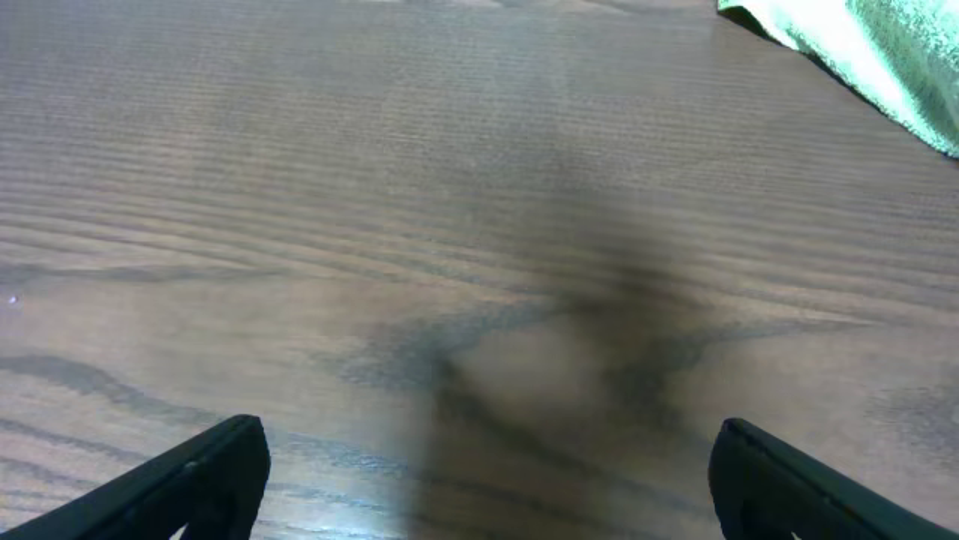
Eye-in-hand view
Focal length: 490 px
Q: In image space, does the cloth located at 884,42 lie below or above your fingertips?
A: above
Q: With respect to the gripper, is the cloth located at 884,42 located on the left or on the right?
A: right
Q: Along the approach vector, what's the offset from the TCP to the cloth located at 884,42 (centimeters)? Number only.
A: 19
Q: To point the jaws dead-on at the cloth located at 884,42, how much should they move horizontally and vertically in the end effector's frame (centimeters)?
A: right: 20, then up: 7
